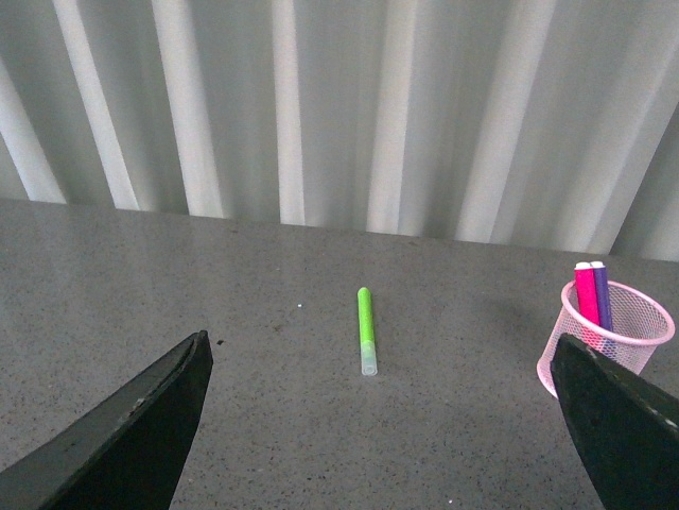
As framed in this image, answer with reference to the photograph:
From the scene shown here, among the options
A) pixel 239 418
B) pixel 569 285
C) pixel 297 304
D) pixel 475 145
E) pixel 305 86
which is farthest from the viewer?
pixel 475 145

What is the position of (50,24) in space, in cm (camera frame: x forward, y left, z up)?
(59.0, 40.7, 33.2)

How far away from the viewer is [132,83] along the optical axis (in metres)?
0.626

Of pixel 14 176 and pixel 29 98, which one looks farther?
pixel 14 176

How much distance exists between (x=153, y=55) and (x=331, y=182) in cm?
31.6

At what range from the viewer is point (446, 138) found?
0.624 m

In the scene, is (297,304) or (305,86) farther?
(305,86)

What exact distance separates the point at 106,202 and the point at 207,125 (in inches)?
10.91

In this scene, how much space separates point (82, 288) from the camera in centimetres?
53.0

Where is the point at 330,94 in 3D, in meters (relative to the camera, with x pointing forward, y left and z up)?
(0.602, 0.013, 0.238)

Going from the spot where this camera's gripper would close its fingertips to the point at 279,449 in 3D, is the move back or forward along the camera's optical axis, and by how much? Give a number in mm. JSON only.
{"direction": "forward", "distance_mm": 251}

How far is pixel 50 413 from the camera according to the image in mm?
373

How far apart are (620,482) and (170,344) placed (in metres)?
0.444

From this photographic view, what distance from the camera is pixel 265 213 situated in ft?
2.435

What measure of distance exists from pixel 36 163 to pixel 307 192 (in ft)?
1.490

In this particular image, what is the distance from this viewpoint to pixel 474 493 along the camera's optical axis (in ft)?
1.077

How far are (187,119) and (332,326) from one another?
0.375m

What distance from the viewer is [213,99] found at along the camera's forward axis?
610 millimetres

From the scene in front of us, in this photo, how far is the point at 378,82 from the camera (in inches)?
23.01

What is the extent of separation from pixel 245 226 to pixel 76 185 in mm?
327

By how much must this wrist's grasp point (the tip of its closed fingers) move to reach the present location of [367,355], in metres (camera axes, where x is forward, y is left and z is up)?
(0.339, -0.020, -0.076)

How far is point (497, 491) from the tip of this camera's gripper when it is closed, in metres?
0.302

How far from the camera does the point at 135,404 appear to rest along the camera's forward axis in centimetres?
7.2

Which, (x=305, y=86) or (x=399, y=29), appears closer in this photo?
(x=399, y=29)

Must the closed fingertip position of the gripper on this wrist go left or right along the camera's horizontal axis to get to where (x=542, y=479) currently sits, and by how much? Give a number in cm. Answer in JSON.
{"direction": "right", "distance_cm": 15.6}

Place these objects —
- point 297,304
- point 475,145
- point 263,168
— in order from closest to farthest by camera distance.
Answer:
point 297,304 → point 475,145 → point 263,168

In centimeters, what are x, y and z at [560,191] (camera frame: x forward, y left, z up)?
(66.8, -35.1, 11.0)
